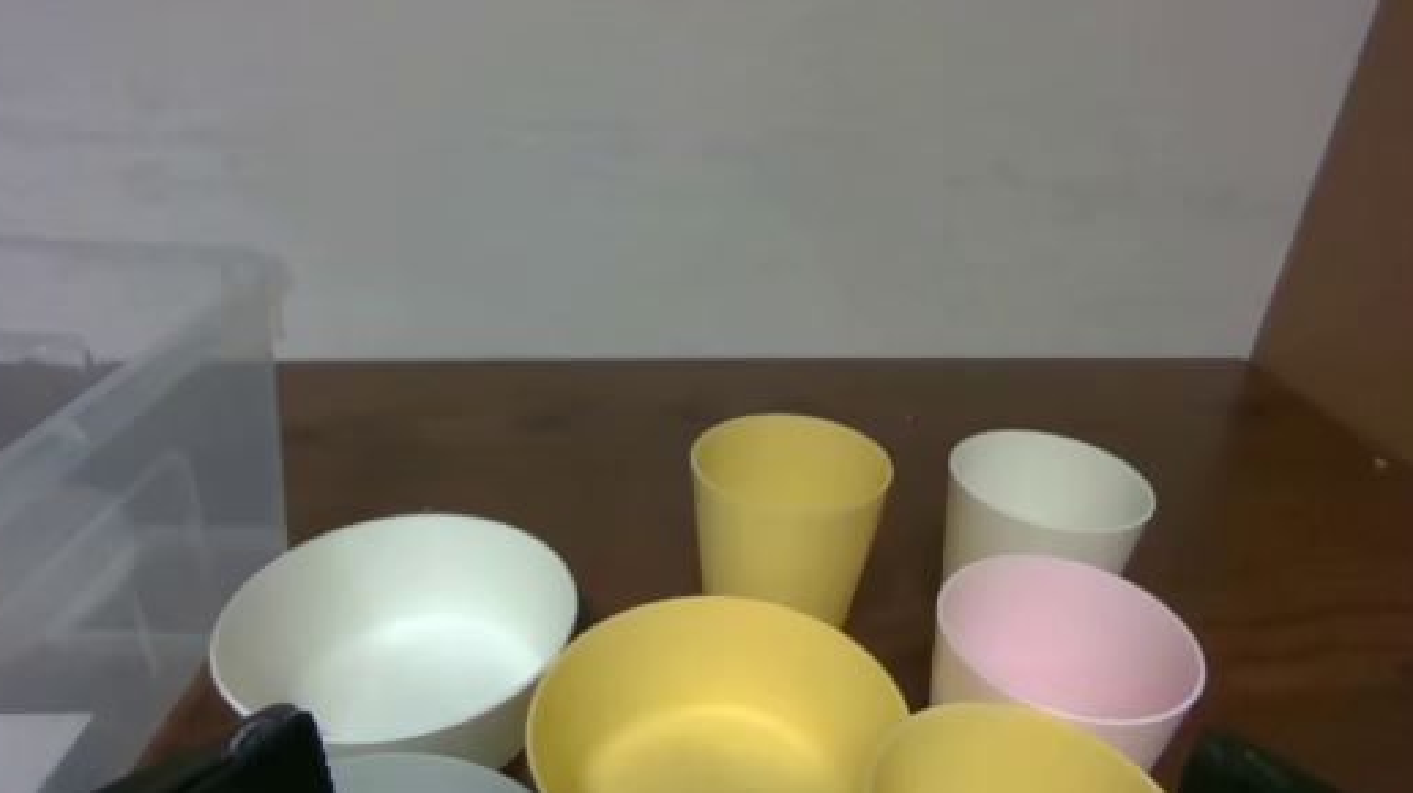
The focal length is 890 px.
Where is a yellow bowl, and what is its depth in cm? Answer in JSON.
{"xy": [711, 717], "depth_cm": 33.3}
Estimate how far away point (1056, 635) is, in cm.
30.8
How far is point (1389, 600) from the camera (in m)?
0.436
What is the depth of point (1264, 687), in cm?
37.4
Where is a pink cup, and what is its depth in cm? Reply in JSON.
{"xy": [1064, 643], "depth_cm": 30.7}
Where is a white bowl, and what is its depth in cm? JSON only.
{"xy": [397, 630], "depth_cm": 35.6}
